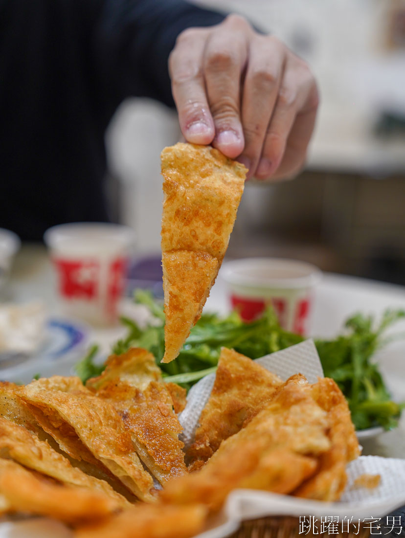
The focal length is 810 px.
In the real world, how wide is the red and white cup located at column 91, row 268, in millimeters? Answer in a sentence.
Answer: The width across the red and white cup located at column 91, row 268 works out to 63 millimeters.
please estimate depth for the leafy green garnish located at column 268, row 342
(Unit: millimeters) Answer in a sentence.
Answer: The leafy green garnish located at column 268, row 342 is at a depth of 541 millimeters.
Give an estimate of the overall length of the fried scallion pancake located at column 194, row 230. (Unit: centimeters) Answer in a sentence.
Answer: End to end, the fried scallion pancake located at column 194, row 230 spans about 11.7 centimeters.
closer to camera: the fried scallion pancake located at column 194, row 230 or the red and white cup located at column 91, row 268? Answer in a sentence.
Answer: When the fried scallion pancake located at column 194, row 230 and the red and white cup located at column 91, row 268 are compared by distance to the camera, the closer is the fried scallion pancake.
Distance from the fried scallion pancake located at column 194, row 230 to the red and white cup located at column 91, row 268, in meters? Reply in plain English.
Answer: Straight-line distance, the red and white cup located at column 91, row 268 to the fried scallion pancake located at column 194, row 230: 0.300 meters.
